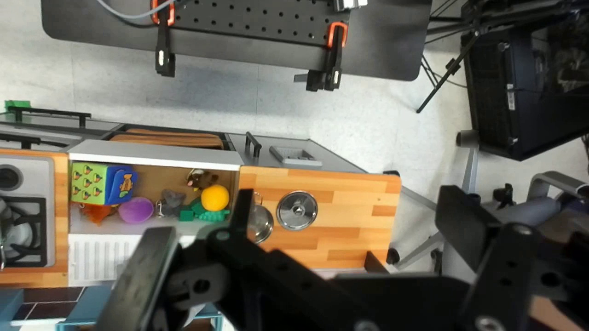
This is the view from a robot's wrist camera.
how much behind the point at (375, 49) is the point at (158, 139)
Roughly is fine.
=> Around 34 centimeters
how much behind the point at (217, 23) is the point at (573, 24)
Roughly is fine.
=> Around 88 centimeters
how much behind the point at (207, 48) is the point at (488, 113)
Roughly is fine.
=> Around 87 centimeters
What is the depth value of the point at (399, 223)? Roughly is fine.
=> Around 149 centimeters
